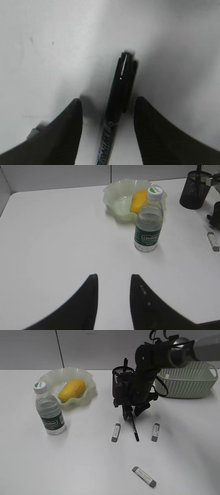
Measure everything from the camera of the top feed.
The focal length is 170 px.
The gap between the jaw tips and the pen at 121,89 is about 2.2cm.
